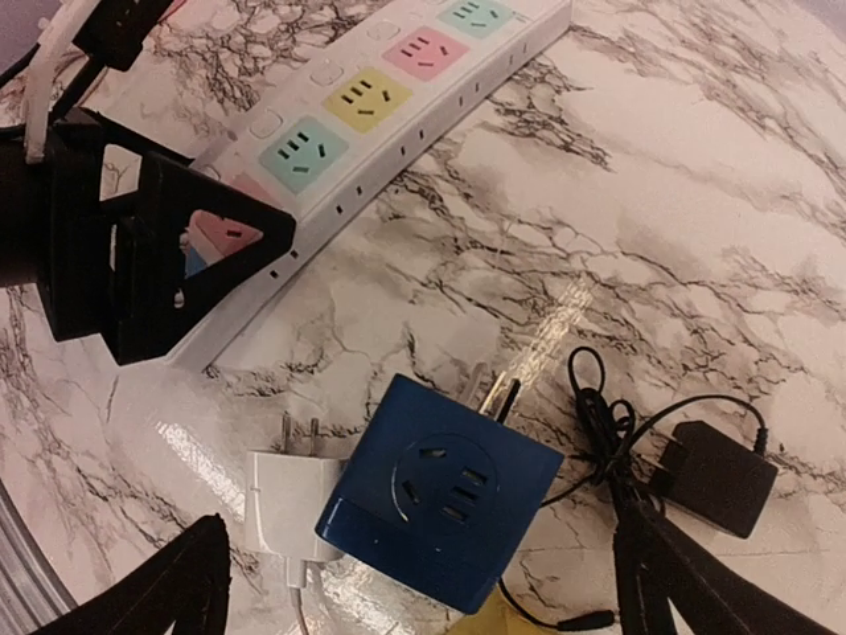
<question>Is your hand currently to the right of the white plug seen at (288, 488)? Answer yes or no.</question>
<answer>Yes.</answer>
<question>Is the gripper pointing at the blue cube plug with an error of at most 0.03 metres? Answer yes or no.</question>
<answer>Yes.</answer>
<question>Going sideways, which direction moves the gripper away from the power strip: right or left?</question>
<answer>right</answer>
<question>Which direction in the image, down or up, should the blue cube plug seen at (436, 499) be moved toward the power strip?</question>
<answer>up</answer>
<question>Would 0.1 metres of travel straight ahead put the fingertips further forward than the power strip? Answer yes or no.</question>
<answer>No.</answer>
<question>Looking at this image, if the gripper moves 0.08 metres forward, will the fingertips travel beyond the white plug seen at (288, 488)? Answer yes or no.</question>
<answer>Yes.</answer>
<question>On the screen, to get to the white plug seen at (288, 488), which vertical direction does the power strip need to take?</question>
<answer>down</answer>
